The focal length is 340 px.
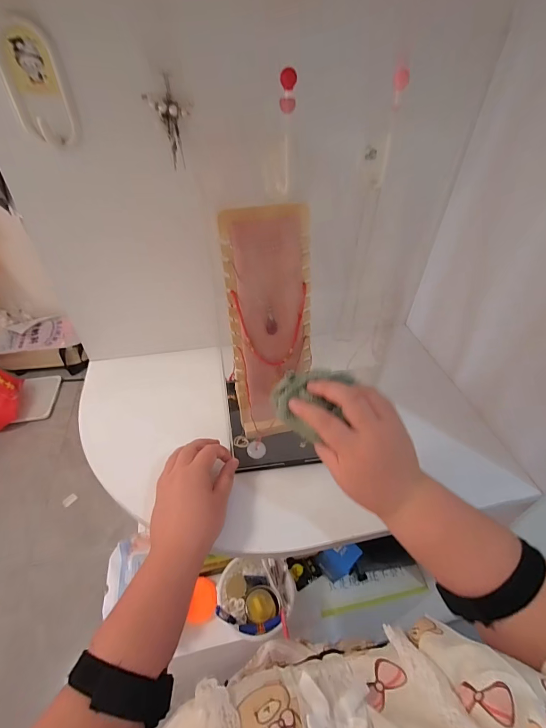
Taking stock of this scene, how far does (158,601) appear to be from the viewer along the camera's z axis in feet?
0.963

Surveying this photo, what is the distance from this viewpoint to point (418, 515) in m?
0.295

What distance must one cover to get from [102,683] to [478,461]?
481mm

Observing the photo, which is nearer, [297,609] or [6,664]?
[297,609]

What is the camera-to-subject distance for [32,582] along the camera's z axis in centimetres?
125.6

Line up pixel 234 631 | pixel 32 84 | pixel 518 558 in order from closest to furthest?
pixel 518 558, pixel 32 84, pixel 234 631

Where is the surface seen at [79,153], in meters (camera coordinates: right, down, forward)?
(-0.213, -0.232, 0.376)

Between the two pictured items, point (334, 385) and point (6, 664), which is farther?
point (6, 664)

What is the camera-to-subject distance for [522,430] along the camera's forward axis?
441 mm

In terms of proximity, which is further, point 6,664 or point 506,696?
point 6,664

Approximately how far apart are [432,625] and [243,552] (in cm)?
18.2

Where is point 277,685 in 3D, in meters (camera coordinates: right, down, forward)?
(0.003, 0.217, 0.230)

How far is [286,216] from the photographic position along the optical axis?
0.344 metres

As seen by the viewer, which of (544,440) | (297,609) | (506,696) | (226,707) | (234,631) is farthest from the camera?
(297,609)

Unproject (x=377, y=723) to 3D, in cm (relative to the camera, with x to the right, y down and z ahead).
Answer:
(6.1, 20.8, 19.8)

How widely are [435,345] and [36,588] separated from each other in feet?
5.130

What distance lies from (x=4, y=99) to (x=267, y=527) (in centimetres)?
51.6

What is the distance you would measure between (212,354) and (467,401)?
40.4 centimetres

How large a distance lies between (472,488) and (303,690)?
1.210 ft

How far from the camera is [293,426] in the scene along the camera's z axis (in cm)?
31.8

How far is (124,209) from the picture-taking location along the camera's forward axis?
1.411ft

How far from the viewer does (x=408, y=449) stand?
0.308 m

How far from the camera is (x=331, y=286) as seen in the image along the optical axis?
55.9cm
